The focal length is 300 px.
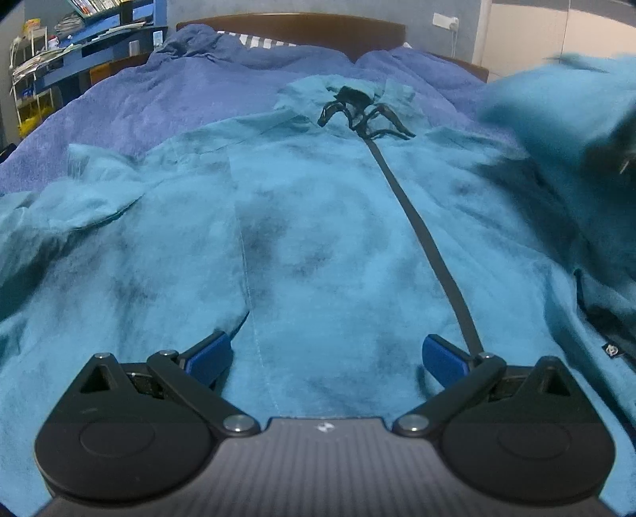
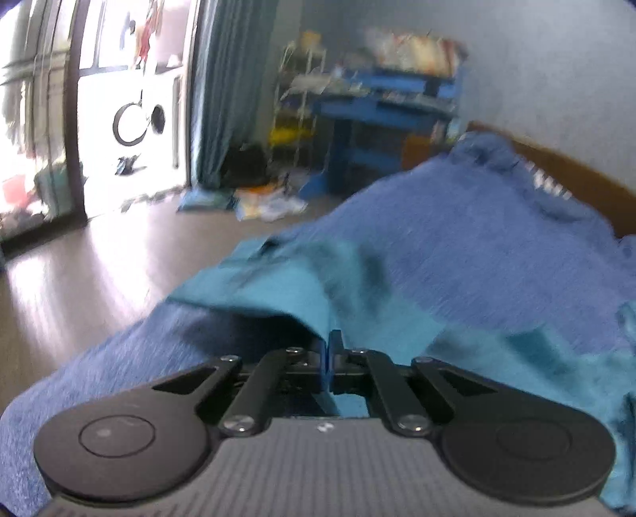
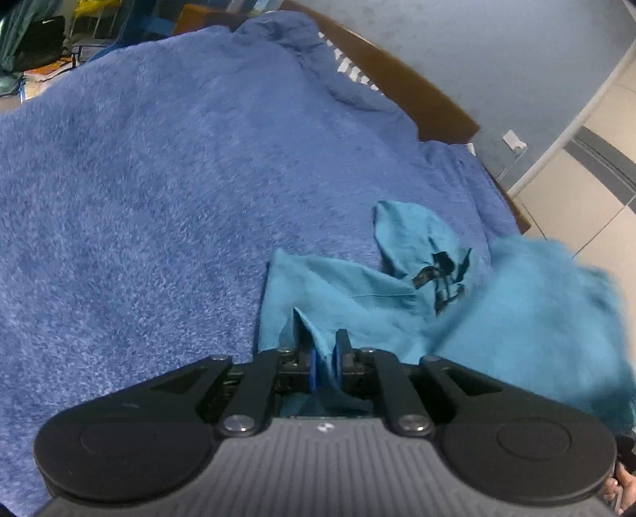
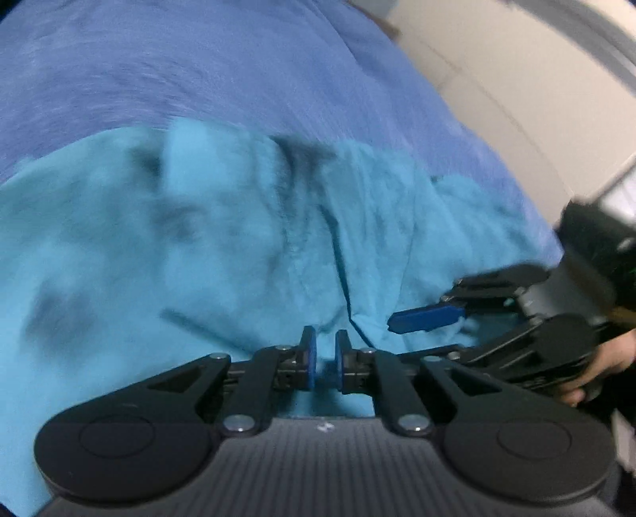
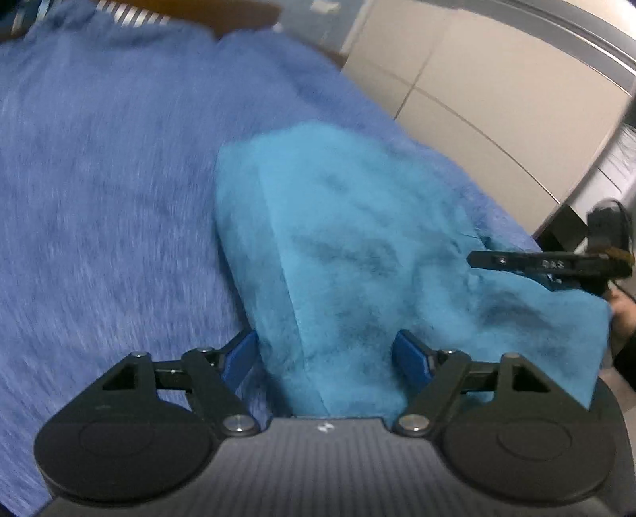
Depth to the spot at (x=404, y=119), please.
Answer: 64.5 inches
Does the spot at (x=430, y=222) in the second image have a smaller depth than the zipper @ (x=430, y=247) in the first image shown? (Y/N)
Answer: N
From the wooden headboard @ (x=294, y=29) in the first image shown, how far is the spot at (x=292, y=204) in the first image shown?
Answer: 71.1 inches
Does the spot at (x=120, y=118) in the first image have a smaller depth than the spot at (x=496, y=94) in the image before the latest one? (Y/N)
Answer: Y
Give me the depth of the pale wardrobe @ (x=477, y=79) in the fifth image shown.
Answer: 46.2 inches
